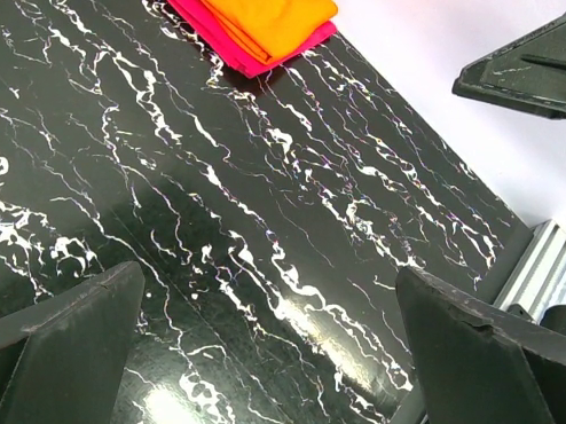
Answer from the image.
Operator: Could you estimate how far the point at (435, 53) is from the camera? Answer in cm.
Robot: 74.9 centimetres, roughly.
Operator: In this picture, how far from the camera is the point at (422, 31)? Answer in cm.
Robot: I'd estimate 74.4 centimetres.
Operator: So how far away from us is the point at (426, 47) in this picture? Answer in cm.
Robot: The depth is 75.3 centimetres.
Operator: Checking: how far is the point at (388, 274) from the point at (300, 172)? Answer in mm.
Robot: Somewhere around 182 millimetres.
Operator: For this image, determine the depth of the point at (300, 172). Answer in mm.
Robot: The point at (300, 172) sits about 614 millimetres away.
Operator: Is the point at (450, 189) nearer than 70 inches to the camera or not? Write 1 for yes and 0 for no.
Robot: 1
